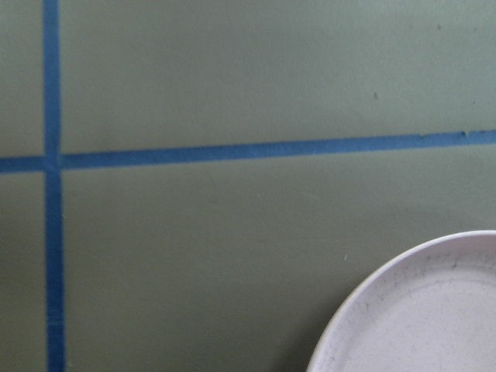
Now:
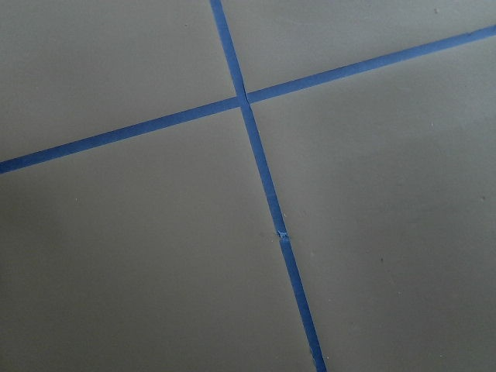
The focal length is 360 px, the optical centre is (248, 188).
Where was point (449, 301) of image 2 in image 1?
out of view
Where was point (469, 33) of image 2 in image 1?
[420, 136]
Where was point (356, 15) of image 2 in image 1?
[257, 78]
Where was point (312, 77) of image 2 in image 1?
[170, 151]
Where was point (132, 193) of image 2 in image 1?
out of view
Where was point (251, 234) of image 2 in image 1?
out of view
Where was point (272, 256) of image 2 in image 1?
out of view
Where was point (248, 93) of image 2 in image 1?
[62, 154]
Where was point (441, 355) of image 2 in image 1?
out of view
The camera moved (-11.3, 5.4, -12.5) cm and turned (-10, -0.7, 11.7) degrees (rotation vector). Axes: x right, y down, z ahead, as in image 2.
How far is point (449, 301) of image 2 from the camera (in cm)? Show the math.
In image 1: out of view, so can't triangulate
Estimated depth ~ 36.2 cm
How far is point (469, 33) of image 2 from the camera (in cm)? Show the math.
In image 1: (420, 136)
Lens distortion: small
With the camera's turn undone = (420, 136) rotated by (10, 0.7, -11.7) degrees = (413, 32)
Parallax in x = 413 - 469 = -56 px
Pixels from centre = 413 - 248 = 165 px
Depth = (focal length * move right - pixels from centre * move ahead) / parallax = (360 * (-11.3) - 165 * (-12.5)) / (-56) = (-4068 - (-2062.5)) / (-56) = -2005.5 / (-56) = 35.8 cm
